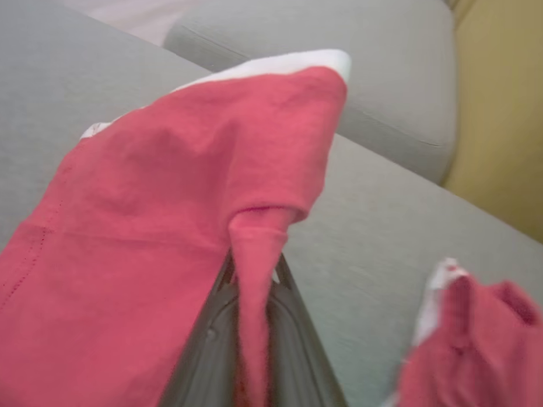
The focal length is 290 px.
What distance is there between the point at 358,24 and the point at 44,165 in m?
0.749

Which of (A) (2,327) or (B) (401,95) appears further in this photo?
(B) (401,95)

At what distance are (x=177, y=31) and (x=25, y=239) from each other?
0.470 meters

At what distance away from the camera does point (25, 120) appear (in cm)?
22.3

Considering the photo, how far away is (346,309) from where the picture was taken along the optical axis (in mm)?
202

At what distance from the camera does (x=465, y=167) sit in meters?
0.445

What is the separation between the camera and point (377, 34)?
716mm

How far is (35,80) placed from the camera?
25.9cm

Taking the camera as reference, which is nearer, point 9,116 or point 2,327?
point 2,327

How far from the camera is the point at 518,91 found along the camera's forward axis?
395mm

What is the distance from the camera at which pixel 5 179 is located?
185 mm

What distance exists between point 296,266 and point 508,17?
0.653m

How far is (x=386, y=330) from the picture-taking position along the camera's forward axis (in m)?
0.202

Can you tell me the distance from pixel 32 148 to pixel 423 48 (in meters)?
0.804

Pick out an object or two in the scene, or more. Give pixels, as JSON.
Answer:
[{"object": "red garment", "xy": [140, 225]}]

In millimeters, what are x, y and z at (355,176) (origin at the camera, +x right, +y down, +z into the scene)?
(88, -28, 313)

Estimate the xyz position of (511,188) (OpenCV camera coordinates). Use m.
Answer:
(0.323, -0.020, 0.403)

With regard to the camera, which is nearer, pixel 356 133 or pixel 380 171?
pixel 380 171
